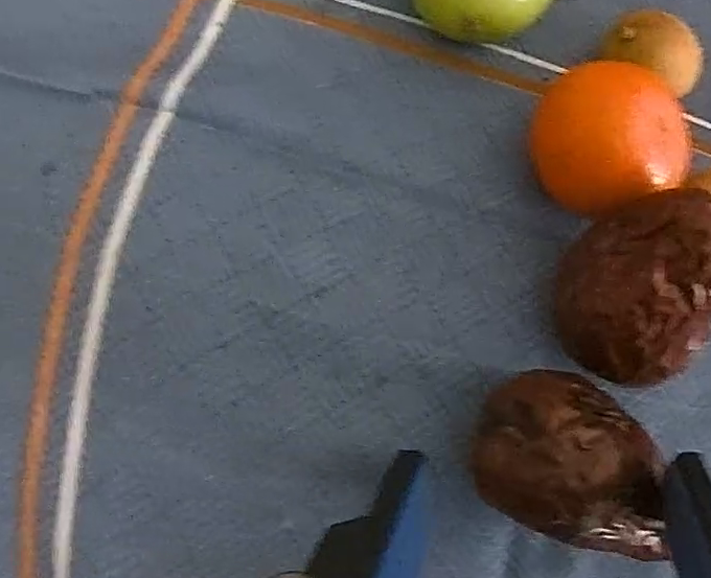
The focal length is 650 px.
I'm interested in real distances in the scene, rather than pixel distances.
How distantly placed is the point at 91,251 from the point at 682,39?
0.147 meters

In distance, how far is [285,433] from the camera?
13.1 centimetres

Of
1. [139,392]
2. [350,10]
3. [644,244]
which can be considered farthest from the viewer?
[350,10]

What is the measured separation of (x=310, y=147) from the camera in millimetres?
143

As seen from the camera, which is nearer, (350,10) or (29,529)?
(29,529)

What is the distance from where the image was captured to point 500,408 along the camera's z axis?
117 mm

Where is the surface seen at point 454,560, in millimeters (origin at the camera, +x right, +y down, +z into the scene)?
(19, 58, 127)

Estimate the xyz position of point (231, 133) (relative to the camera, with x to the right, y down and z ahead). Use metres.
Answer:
(-0.030, -0.035, 0.143)

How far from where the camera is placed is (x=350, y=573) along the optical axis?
0.084 m

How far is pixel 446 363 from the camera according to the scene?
135 mm

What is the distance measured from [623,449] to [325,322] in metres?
0.066

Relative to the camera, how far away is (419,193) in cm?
14.3

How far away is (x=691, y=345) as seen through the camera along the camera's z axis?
0.370 feet

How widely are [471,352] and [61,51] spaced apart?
0.416ft

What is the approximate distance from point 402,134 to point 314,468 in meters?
0.076

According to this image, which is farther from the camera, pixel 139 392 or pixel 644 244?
pixel 139 392

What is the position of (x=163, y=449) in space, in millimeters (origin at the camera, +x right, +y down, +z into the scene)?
(-42, 33, 129)

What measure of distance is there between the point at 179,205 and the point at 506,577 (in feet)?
0.352

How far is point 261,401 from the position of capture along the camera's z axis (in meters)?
0.132

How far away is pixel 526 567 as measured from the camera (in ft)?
0.417

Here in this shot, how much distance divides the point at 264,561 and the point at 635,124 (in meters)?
0.119

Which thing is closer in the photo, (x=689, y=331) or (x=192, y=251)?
(x=689, y=331)

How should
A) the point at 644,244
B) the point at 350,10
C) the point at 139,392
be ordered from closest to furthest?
the point at 644,244 < the point at 139,392 < the point at 350,10
